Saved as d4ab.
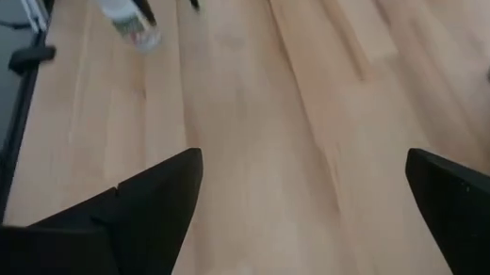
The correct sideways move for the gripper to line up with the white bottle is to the left.
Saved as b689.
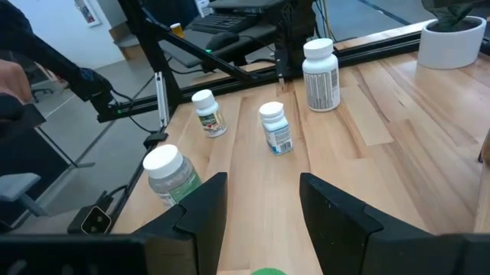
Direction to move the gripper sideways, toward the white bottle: right.
